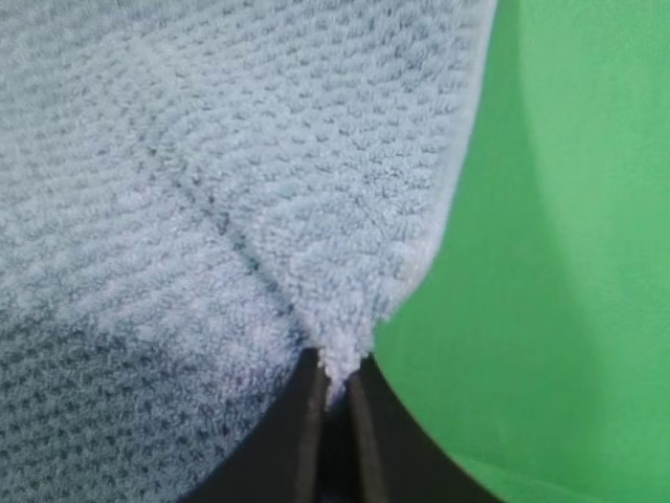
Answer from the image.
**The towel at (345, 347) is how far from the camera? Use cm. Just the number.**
11.5

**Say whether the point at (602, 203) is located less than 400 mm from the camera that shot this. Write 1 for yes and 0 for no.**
1

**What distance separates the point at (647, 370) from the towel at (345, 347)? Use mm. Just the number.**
134

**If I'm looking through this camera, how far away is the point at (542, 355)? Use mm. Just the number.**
188

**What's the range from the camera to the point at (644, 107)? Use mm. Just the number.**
180

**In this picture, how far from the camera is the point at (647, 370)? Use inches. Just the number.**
7.4

